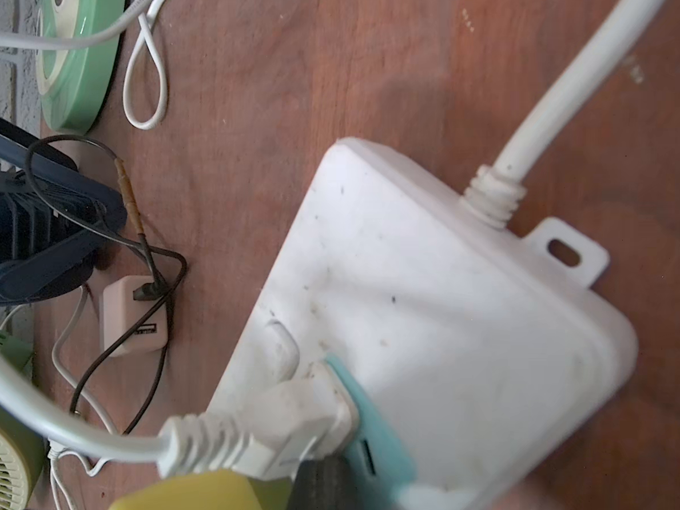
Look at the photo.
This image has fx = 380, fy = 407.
sensor-to-pixel (392,246) distance (centimeters):
8.5
nearer of pixel (669,115) and pixel (219,353):
pixel (669,115)
farther from camera (pixel (200,338) vs pixel (464,474)):
pixel (200,338)
range pixel (567,385) to pixel (645,310) (centimeters):
3.1
pixel (567,385) observed depth (centimeters):
6.5
